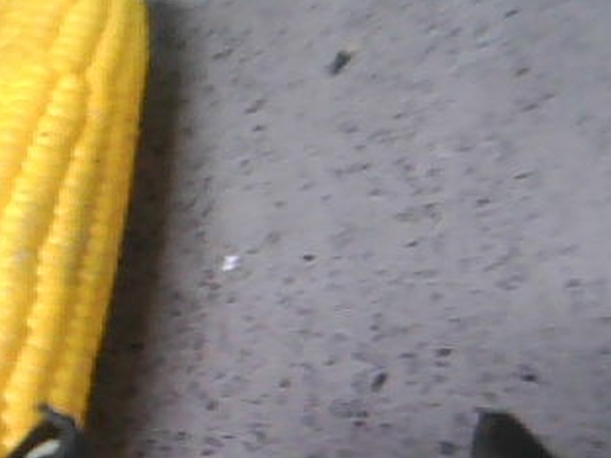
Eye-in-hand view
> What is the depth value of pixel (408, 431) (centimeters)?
Depth: 21.9 centimeters.
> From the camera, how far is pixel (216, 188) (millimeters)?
241 millimeters.
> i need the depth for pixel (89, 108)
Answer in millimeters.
Roughly 207 millimeters from the viewpoint.
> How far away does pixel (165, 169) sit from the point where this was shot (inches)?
9.6 inches.
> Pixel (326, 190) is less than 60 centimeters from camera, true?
Yep
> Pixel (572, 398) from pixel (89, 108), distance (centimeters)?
Best guess: 12.7 centimeters.
